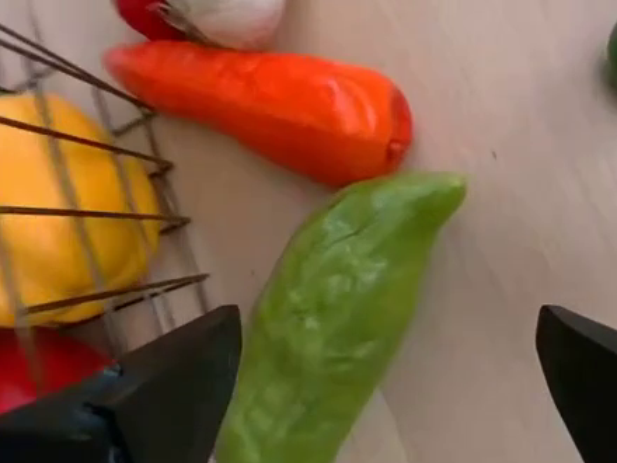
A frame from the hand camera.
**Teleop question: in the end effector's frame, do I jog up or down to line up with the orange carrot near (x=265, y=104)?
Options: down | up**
up

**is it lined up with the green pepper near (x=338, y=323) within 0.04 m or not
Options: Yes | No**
Yes

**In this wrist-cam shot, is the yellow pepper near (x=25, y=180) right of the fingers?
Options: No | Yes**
No

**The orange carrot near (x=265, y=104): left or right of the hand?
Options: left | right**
left

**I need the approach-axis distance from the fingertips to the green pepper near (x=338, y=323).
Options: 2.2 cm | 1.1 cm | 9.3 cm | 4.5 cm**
2.2 cm

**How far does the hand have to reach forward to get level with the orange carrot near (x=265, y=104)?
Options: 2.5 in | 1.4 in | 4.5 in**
2.5 in

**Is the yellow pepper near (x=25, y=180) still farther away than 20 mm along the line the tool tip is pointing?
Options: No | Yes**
Yes

